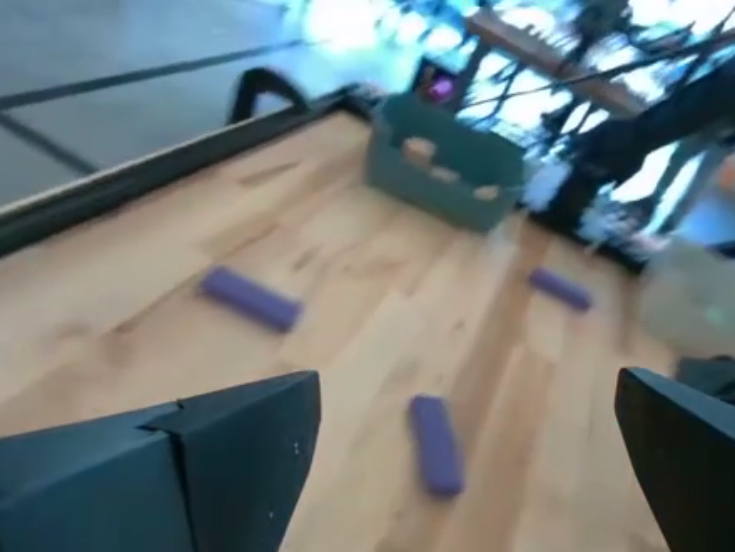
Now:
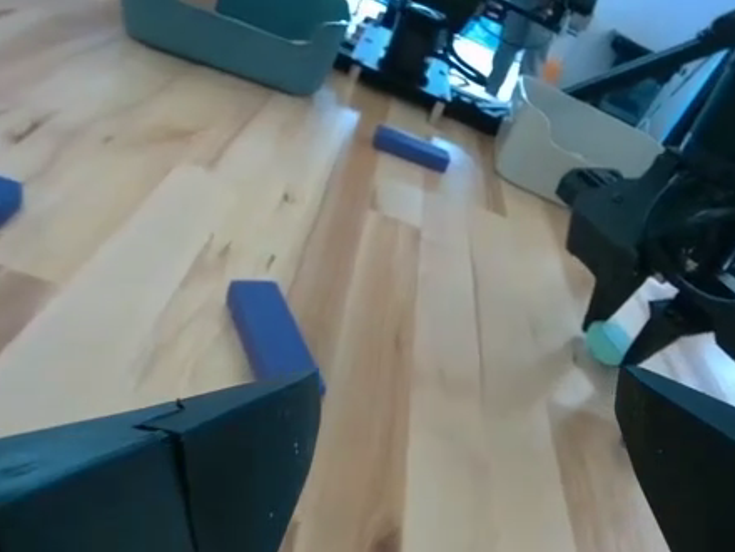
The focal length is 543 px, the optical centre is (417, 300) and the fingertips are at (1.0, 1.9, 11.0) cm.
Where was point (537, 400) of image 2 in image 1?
[620, 530]
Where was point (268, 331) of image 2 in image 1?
[432, 437]
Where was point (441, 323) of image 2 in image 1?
[558, 449]
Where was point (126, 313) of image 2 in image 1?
[348, 406]
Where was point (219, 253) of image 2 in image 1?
[407, 367]
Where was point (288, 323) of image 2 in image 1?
[446, 433]
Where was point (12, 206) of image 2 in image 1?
[293, 319]
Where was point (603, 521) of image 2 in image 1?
out of view
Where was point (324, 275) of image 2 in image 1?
[475, 395]
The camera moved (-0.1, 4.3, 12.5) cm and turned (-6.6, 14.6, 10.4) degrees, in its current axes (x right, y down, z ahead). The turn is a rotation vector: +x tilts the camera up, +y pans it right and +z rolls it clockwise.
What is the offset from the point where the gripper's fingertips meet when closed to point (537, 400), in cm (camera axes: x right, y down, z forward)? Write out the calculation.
Same point in image 1: (620, 530)
Lens distortion: small, but there's too little parallax to triangulate reliably
Estimated depth ~ 32.6 cm
Right of the camera = (x - centre x) * depth / focal length = (537 - 417) * 32.6 / 543 = 7.2 cm
Down from the camera = (y - centre y) * depth / focal length = (400 - 300) * 32.6 / 543 = 6.0 cm
From the fingertips = (right, down, depth) - fingertips = (7.2, 6.0, 32.6) - (1.0, 1.9, 11.0) = (6.2, 4.1, 21.6) cm
Between the fingers? no
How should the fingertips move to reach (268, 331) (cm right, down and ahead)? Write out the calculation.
Same point in image 1: (432, 437)
Lens distortion: small
Corrected for the turn = (432, 437) rotated by (6.6, -14.6, -10.4) degrees = (312, 382)
Shift in y = 382 - 331 = 51 px
Pixels from centre = 382 - 300 = 82 px
Depth = (focal length * move down - pixels from centre * move ahead) / shift = (543 * 4.3 - 82 * 12.5) / 51 = (2334.9 - 1025) / 51 = 1309.9 / 51 = 25.7 cm
Right of the camera = (x - centre x) * depth / focal length = (268 - 417) * 25.7 / 543 = -7.1 cm
Down from the camera = (y - centre y) * depth / focal length = (331 - 300) * 25.7 / 543 = 1.5 cm
From the fingertips = (right, down, depth) - fingertips = (-7.1, 1.5, 25.7) - (1.0, 1.9, 11.0) = (-8.1, -0.4, 14.7) cm
Between the fingers? no
